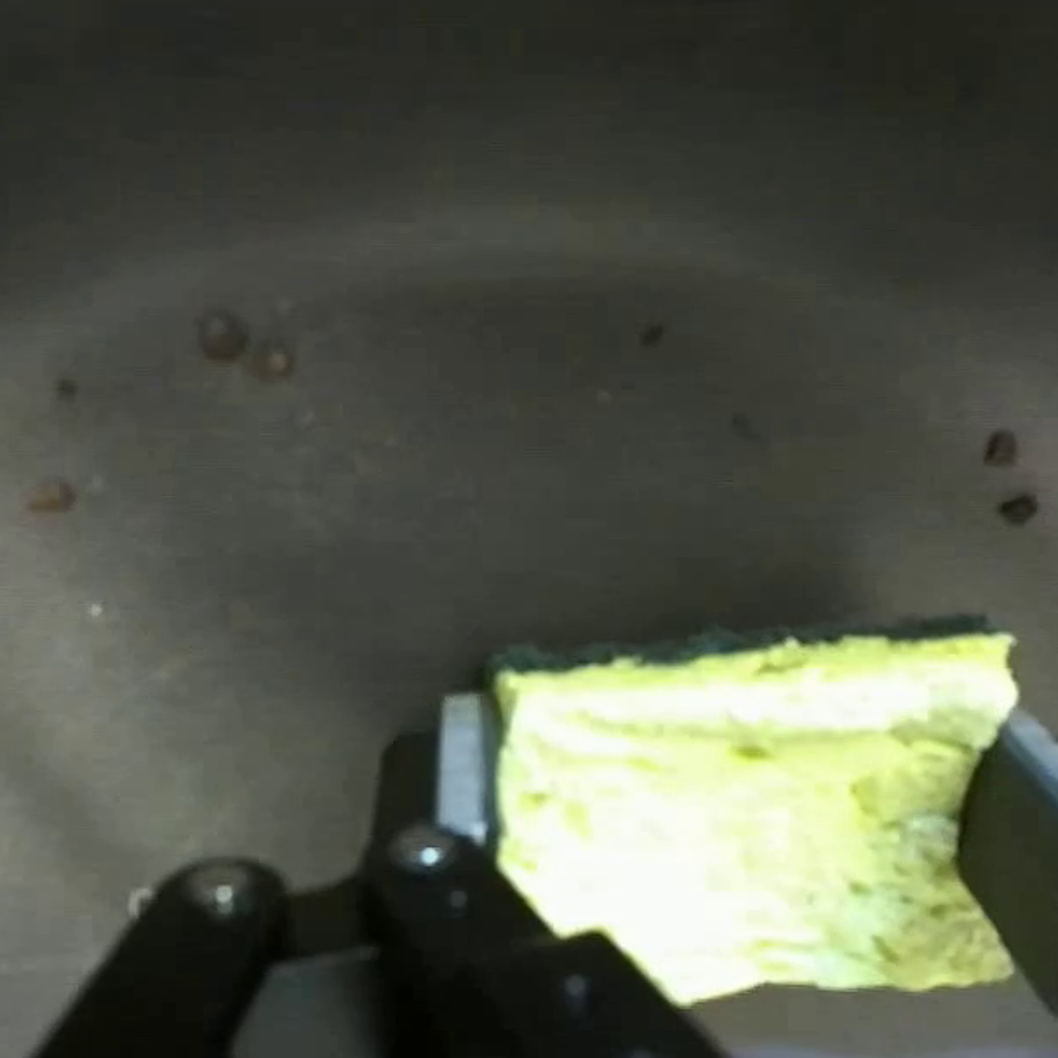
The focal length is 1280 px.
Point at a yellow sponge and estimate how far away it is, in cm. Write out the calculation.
Position in the image: (743, 825)
Edges: (751, 640), (768, 985)
Size in the image = √((768 − 751)² + (985 − 640)²) = 345 px
Physical size ≈ 4.4 cm
Depth = focal length × physical size / size in the image = 1280 × 4.4 / 345 = 16.3 cm
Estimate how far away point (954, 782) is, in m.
0.155
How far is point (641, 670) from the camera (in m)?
0.155
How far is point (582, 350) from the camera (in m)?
0.155
